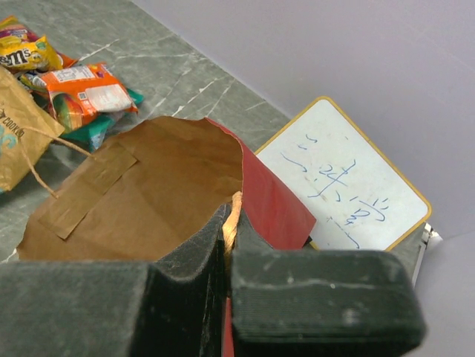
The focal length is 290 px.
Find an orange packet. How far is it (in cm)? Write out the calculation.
Position in the image: (83, 92)
Opposite edges: (49, 105), (120, 83)
Apparent span = sqrt((120 - 49)^2 + (105 - 83)^2) = 74 px
Physical span ≈ 12.7 cm
Depth = focal length * physical span / apparent span = 290 * 12.7 / 74 = 49.8 cm
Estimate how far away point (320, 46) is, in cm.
54.7
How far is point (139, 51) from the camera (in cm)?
65.6
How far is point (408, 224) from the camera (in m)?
0.528
